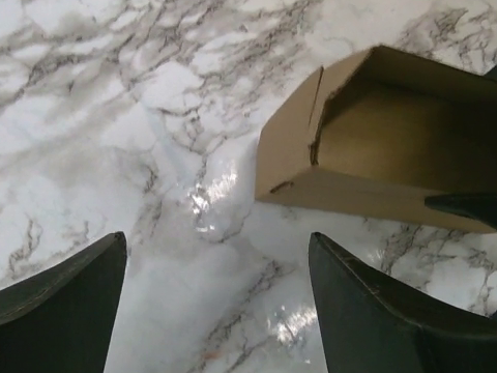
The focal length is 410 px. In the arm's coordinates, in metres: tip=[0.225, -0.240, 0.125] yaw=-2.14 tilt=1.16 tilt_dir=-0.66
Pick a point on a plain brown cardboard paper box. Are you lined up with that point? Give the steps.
Plain brown cardboard paper box: at (386, 130)
Going straight down, the gripper lands at: (189, 269)
Error right in the image ≈ 0.080 m
Error up in the image ≈ 0.056 m
Image right, in the arm's axes = (cos(yaw), sin(yaw)) = (cos(-2.14), sin(-2.14)) = (-0.539, -0.842)
Image up, in the arm's axes = (-sin(yaw), cos(yaw)) = (0.842, -0.539)
Move = error right · image right + error up · image up = 0.080 · (-0.539, -0.842) + 0.056 · (0.842, -0.539) = (0.004, -0.098) m
Goal = tip + move = (0.225, -0.240) + (0.004, -0.098) = (0.229, -0.338) m
Length of the move = √(0.004² + (-0.098)²) = 0.098 m
Lined up (within 0.02 m)? 0.098 ≥ 0.02, so no
